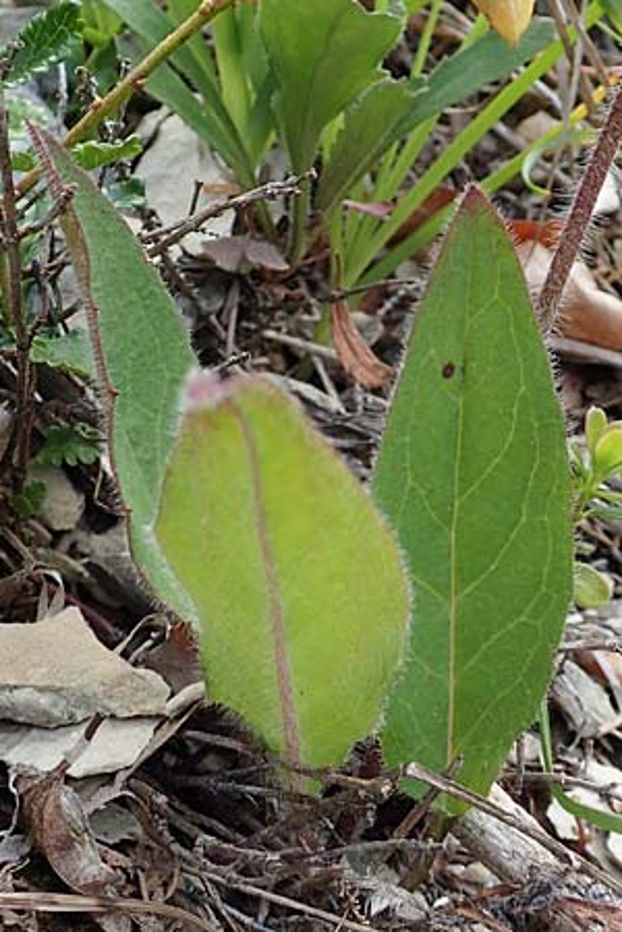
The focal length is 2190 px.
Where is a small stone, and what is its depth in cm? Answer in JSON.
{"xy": [59, 500], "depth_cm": 35.7}
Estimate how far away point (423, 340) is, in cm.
28.5
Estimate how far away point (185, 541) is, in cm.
25.8
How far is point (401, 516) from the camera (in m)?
0.295
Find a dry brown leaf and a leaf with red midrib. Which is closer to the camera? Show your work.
Dry brown leaf: pixel (355, 351), depth ≈ 41.0 cm
Leaf with red midrib: pixel (280, 572), depth ≈ 26.0 cm
Depths: 26.0 < 41.0
Closer: leaf with red midrib
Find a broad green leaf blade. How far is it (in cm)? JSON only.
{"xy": [477, 508], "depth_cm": 29.2}
